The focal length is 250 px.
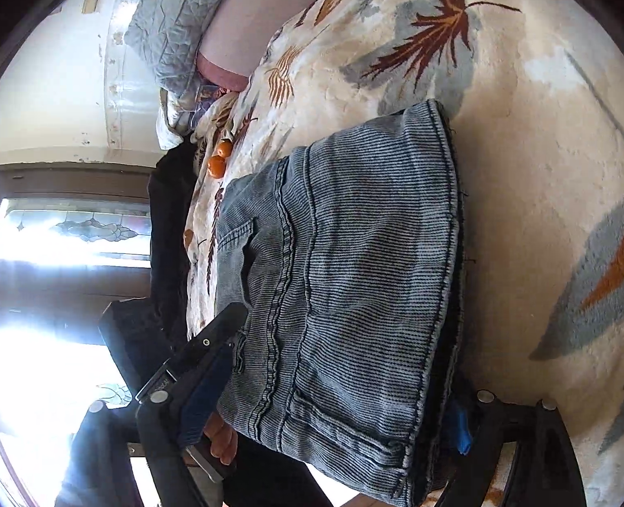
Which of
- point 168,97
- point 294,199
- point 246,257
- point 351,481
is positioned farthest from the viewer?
point 168,97

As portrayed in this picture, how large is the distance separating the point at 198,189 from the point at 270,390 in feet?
2.033

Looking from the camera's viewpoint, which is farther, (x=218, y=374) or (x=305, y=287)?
(x=305, y=287)

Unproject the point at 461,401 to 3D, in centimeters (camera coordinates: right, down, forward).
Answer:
(5.3, 5.1, 6.5)

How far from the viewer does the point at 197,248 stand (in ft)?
1.915

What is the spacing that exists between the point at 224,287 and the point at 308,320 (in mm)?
118

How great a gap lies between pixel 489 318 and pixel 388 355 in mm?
44

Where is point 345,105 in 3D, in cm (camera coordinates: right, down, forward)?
(2.4, -11.2, 16.5)

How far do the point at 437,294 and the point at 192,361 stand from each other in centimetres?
15.8

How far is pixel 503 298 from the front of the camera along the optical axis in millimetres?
74

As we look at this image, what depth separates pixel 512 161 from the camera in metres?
0.073

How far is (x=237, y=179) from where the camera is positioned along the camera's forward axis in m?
0.246

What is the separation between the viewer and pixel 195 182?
751 mm

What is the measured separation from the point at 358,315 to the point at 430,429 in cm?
5.6

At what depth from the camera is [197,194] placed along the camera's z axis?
617mm

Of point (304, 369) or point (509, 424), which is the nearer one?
point (509, 424)

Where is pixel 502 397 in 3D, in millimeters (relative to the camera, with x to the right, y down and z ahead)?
(75, 55, 65)

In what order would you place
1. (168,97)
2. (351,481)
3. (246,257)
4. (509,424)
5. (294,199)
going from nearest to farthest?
(509,424) < (351,481) < (294,199) < (246,257) < (168,97)

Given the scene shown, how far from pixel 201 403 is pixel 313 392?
0.055m

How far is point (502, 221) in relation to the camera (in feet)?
0.255

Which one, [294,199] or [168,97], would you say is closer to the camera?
[294,199]

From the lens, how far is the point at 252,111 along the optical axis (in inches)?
15.58

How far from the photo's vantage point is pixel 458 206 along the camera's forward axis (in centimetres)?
8.1
